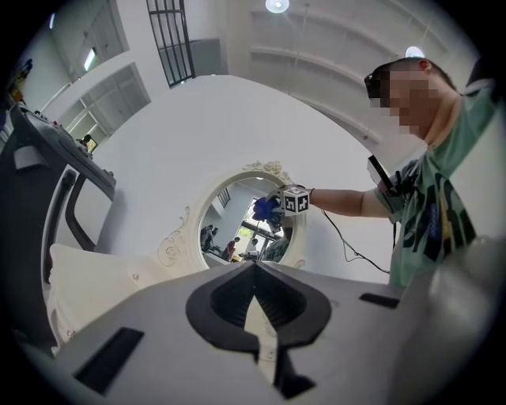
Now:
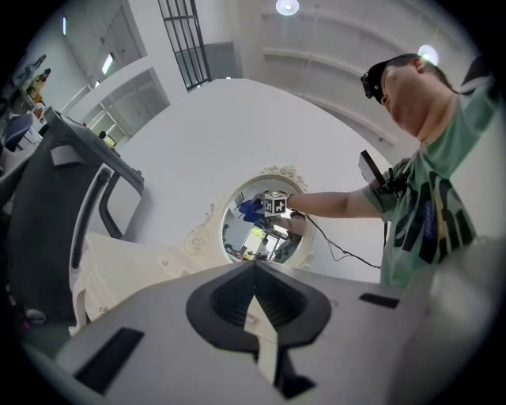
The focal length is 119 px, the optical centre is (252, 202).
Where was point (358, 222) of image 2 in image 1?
[350, 221]
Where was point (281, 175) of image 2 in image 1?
[265, 171]
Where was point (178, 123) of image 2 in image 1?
[157, 120]
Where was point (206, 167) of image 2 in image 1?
[183, 165]
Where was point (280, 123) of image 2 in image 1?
[264, 118]
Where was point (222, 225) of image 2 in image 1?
[199, 230]
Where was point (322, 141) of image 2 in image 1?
[308, 136]
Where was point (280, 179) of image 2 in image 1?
[264, 177]
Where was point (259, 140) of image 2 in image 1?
[241, 135]
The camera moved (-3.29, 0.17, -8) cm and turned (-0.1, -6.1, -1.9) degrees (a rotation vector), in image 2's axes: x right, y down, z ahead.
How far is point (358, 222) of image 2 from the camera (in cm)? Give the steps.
Same point in image 1: (350, 221)
Lens distortion: too large to triangulate
Depth by eye ≈ 60.1 cm
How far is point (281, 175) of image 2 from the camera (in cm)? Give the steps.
Same point in image 1: (265, 171)
Lens distortion: small
Corrected for the turn = (265, 171) rotated by (0.1, 6.1, 1.9) degrees = (279, 171)
Disparity in y = 171 - 175 = -4 px, too small to triangulate
Depth by eye ≈ 71.6 cm
